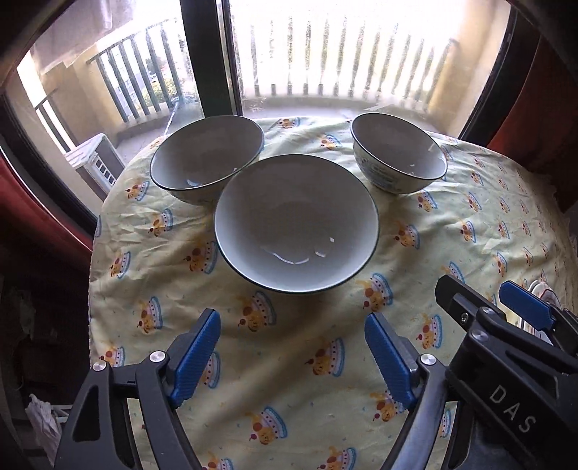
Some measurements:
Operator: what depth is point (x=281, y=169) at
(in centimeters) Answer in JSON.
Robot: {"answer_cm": 19.1}
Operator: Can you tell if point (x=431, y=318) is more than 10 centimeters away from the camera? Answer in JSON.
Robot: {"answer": true}
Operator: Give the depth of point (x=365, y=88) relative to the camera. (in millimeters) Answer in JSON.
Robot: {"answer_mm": 1525}
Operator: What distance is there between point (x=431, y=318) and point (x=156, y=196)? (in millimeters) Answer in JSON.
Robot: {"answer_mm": 370}
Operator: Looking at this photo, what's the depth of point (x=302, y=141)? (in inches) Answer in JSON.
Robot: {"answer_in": 11.8}
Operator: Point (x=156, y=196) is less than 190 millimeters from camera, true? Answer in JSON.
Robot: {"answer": false}
